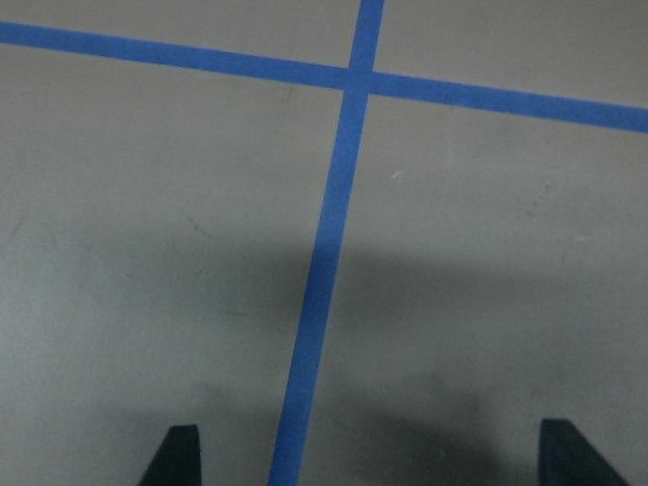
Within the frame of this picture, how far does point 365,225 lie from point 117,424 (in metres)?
0.117

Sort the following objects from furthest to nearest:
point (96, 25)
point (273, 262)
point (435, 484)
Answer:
1. point (96, 25)
2. point (273, 262)
3. point (435, 484)

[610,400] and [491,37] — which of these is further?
[491,37]

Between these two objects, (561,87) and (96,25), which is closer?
(561,87)

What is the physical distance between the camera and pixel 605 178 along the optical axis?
0.690 ft

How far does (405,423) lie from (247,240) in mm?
89

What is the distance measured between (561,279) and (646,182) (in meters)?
0.050

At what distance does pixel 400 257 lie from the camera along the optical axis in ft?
0.685

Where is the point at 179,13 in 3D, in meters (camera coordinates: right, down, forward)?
(-0.062, -0.099, 0.239)

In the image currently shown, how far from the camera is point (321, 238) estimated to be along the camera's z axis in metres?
0.212

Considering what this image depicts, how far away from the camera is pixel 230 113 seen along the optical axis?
22.6cm

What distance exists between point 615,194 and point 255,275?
0.139m

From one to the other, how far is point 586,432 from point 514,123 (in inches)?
4.57

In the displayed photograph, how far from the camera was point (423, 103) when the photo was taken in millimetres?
222

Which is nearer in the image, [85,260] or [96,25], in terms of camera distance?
[85,260]

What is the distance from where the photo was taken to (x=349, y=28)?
0.760 feet

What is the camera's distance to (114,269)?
0.215 meters

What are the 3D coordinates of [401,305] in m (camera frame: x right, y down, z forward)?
(0.029, 0.023, 0.205)

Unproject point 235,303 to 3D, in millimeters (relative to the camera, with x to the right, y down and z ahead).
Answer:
(-33, 23, 209)

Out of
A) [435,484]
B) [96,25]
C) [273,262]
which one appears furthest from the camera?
[96,25]

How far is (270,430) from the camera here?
19.8 cm

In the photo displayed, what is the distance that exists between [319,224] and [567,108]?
107mm

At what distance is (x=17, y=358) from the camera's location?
0.689ft
